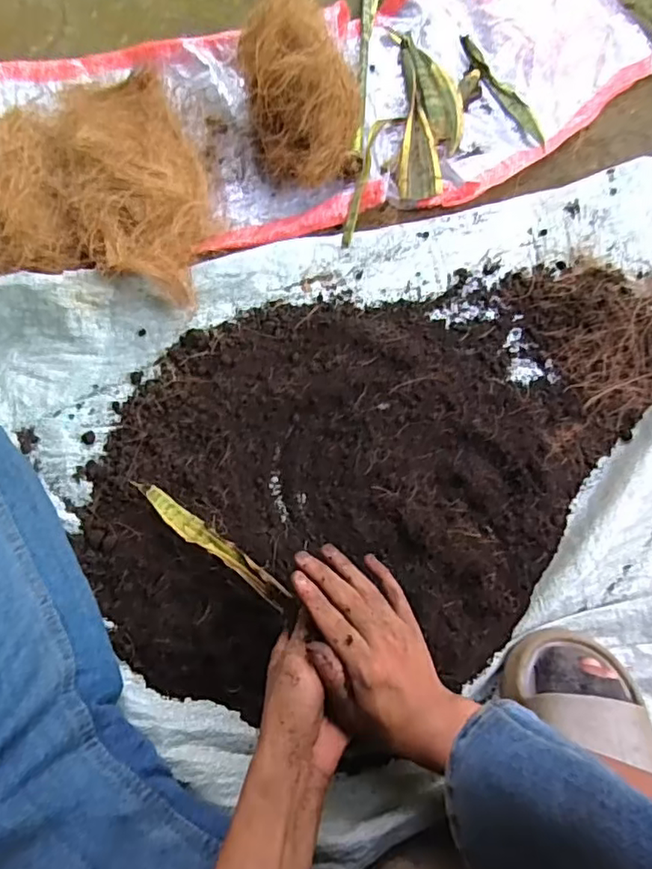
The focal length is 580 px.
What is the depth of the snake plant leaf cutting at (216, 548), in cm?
45.6
